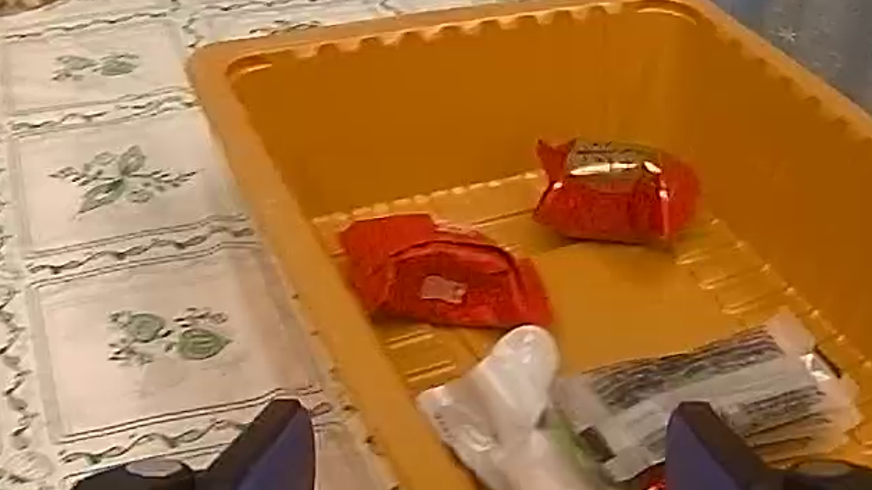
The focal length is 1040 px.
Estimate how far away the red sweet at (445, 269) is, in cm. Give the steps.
Real size ≈ 3.1 cm
Edge pixels: (440, 322), (450, 228)
Size in pixels = √((450 − 440)² + (322 − 228)²) = 95 px
Distance from the camera = focal length × real size ÷ size in pixels = 1040 × 3.1 ÷ 95 = 33.9 cm
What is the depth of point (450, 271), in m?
0.326
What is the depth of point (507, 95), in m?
0.395
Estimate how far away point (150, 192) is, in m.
0.372
